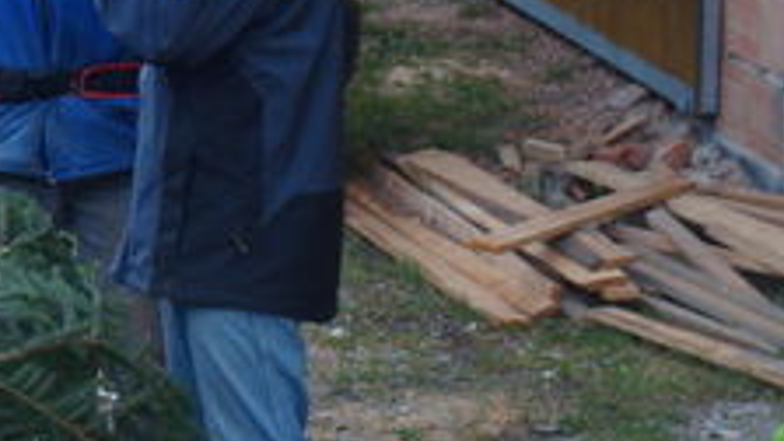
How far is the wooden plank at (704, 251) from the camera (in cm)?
839.8
